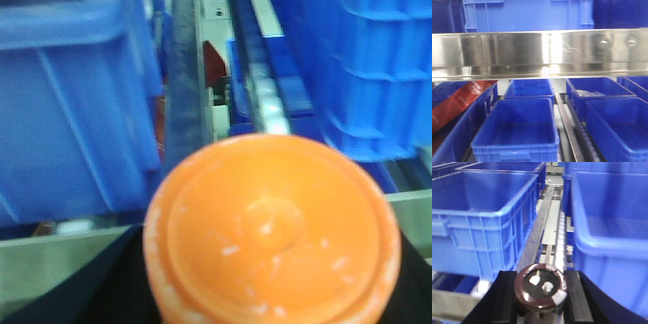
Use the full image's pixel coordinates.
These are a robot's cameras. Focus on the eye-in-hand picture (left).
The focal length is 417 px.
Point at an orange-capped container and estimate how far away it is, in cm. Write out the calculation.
Position in the image: (272, 234)
Opposite edges: (145, 243), (400, 243)
Size in pixels = 400 - 145 = 255 px
True size ≈ 4.9 cm
Depth = focal length · true size / size in pixels = 417 · 4.9 / 255 = 8.0 cm
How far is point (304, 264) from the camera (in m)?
0.08
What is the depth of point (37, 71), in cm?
23.3
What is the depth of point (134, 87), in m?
0.28
